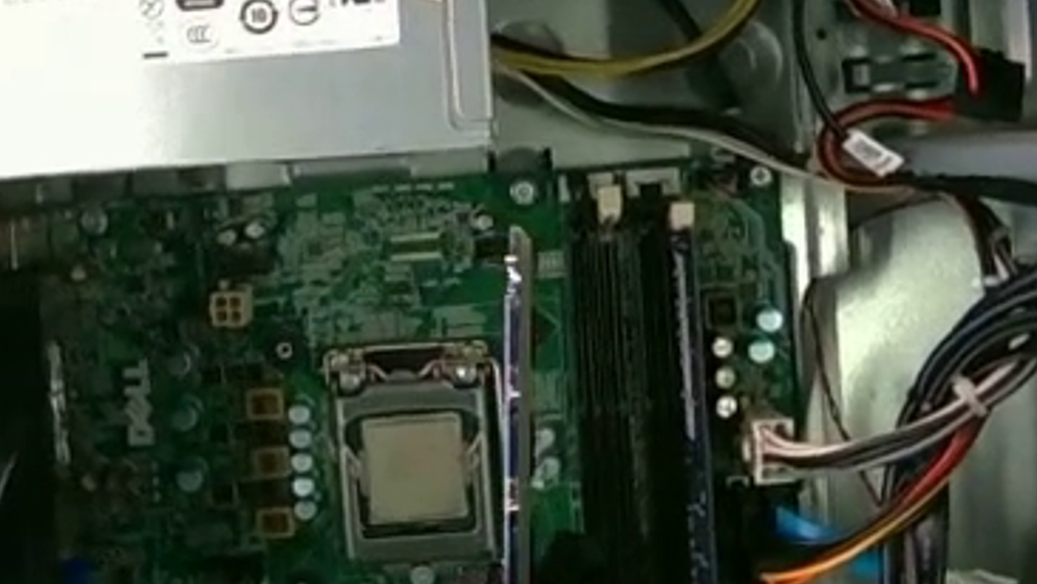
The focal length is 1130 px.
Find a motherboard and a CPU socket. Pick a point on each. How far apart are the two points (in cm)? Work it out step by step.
Motherboard: at (330, 392), depth ≈ 34.4 cm
CPU socket: at (412, 406), depth ≈ 34.0 cm
Gap in the image plane ≈ 2.5 cm
Depth gap = 34.4 − 34.0 = 0.4 cm
Distance = √(gap in the image plane² + depth gap²) = √(2.5² + 0.4²) = 2.5 cm
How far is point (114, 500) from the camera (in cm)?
34.6
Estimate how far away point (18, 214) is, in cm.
32.8
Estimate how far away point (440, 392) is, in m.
0.340
